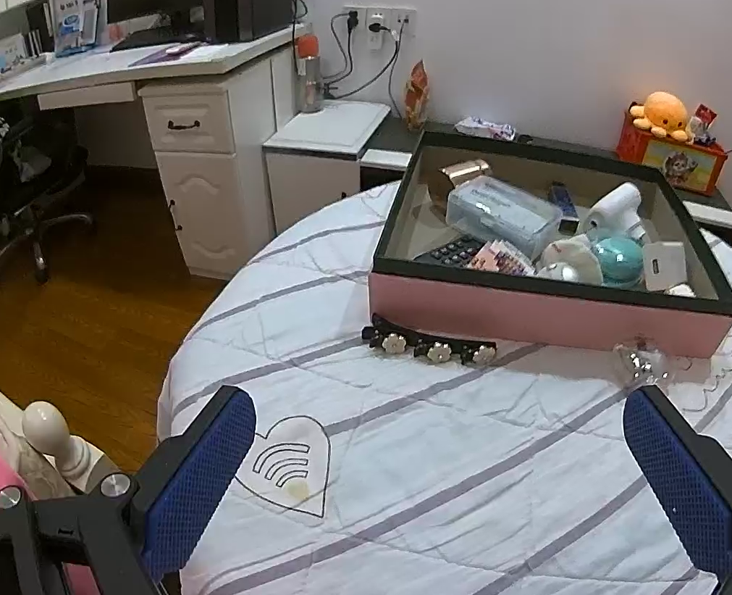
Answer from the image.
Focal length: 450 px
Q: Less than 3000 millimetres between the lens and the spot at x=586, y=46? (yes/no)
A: Yes.
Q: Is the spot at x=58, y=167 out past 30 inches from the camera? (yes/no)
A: Yes.
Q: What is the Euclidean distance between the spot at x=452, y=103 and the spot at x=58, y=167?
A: Just about 158.8 centimetres.
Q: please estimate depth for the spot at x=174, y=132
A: That's 111.1 centimetres.
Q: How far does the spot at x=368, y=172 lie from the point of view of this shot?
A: The depth is 123.8 centimetres.
